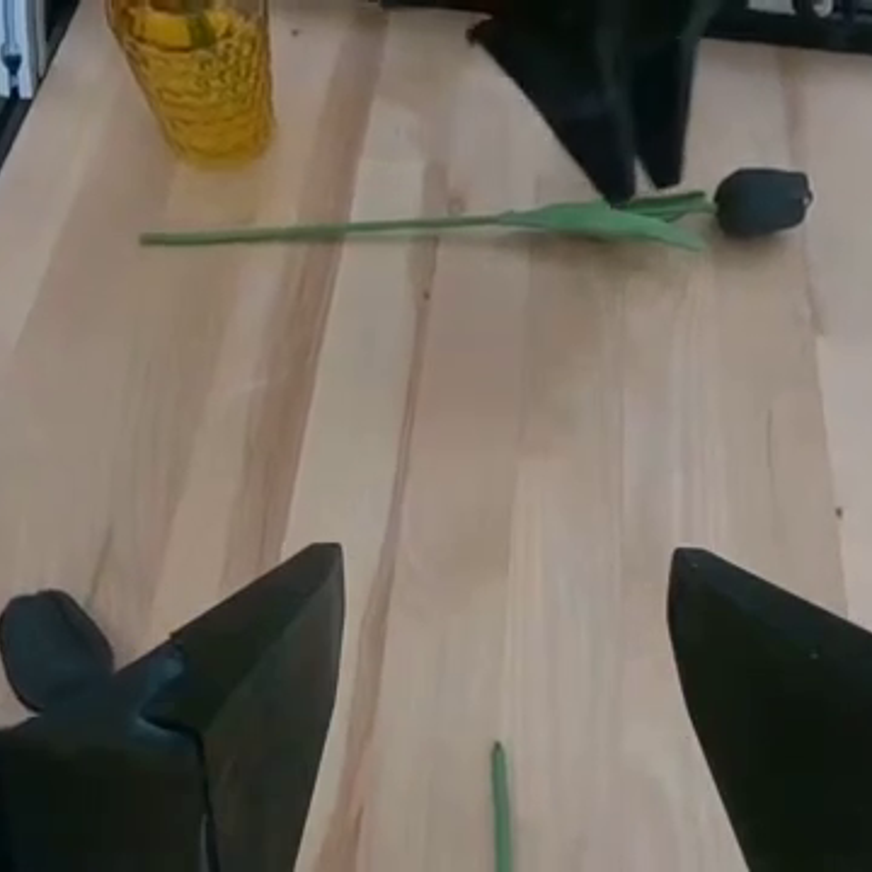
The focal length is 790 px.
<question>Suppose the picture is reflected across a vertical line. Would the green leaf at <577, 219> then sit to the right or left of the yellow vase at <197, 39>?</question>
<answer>left</answer>
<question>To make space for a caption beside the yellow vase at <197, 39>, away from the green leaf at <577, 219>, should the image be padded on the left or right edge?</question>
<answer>left</answer>
